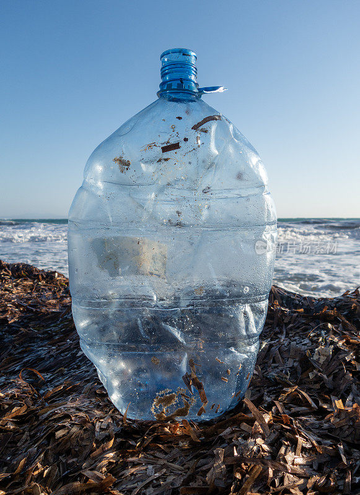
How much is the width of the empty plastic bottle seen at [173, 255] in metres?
Roughly 0.191 meters.
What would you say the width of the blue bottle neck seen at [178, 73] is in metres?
Roughly 0.036 meters.
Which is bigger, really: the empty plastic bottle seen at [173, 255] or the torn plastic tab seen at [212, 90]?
The empty plastic bottle.
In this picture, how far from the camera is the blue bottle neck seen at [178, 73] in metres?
Roughly 0.458 meters.
